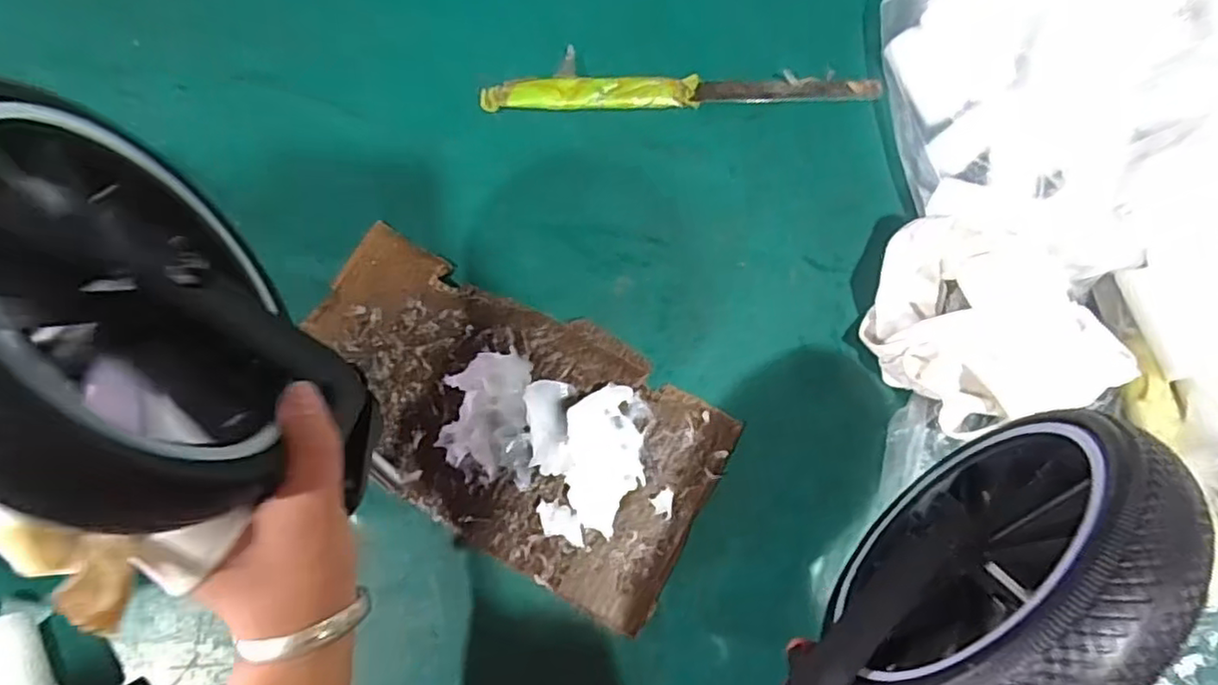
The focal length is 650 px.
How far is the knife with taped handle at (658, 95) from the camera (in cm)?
50.2
